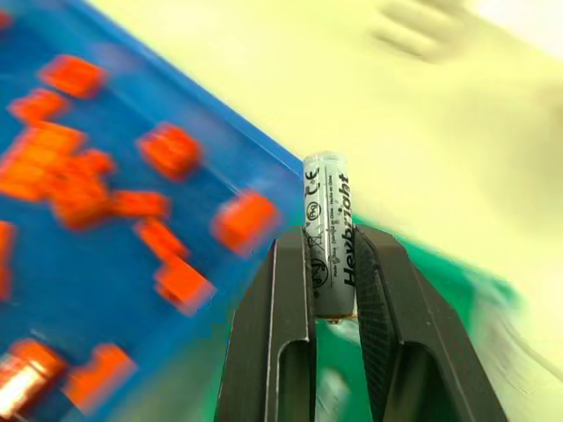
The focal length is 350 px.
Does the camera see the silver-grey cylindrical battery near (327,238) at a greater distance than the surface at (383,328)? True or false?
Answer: True
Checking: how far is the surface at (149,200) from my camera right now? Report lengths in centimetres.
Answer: 23.8 centimetres
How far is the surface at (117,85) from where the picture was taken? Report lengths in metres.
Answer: 0.285 metres
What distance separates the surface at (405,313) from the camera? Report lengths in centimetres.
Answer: 6.1 centimetres
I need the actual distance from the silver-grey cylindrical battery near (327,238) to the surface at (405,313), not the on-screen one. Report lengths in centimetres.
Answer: 3.6 centimetres
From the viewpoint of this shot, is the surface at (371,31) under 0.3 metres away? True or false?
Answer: False
